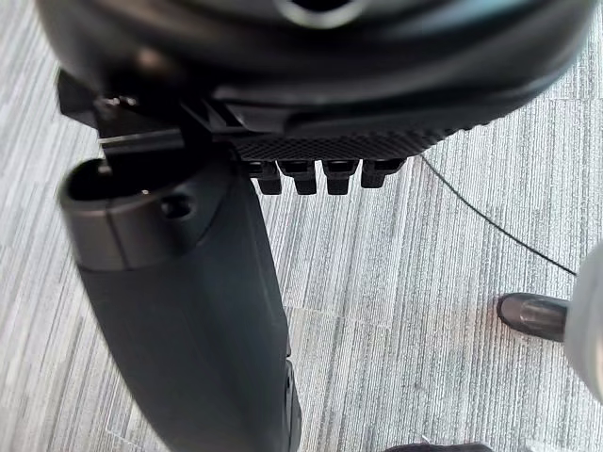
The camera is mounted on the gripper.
measured depth of pixel x=411, y=199	63 centimeters.
measured depth of pixel x=286, y=273	68 centimeters.
measured depth of pixel x=401, y=271	60 centimeters.
measured depth of pixel x=506, y=266	55 centimeters.
measured depth of pixel x=336, y=141	7 centimeters.
